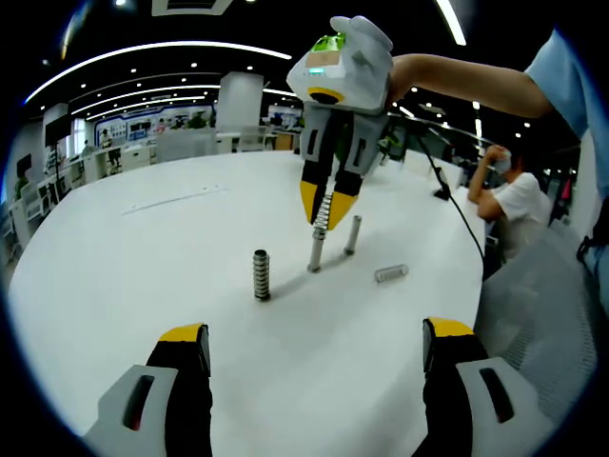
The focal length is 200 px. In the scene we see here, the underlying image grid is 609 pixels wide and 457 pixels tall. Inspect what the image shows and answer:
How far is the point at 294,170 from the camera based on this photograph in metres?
0.73

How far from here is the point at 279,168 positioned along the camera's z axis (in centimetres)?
75.2

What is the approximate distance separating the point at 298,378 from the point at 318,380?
16 millimetres

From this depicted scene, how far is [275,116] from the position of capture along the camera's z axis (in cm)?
539.4

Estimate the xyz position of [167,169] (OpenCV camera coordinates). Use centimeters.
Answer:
(-58.9, -25.0, 64.0)

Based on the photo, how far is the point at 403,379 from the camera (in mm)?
132

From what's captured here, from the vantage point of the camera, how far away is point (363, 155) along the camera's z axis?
177 millimetres

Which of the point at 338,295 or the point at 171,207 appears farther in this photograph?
the point at 171,207

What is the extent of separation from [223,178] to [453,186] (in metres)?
1.38

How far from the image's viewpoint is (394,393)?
4.70 inches

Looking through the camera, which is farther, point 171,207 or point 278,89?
point 278,89

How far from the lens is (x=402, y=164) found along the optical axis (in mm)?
1332

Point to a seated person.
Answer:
(510, 204)

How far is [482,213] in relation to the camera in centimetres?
61.4

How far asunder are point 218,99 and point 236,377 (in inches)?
243.01

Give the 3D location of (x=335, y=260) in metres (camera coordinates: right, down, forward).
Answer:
(0.032, 0.041, 0.284)

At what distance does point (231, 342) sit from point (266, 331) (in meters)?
0.04

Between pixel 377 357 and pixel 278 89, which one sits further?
pixel 278 89
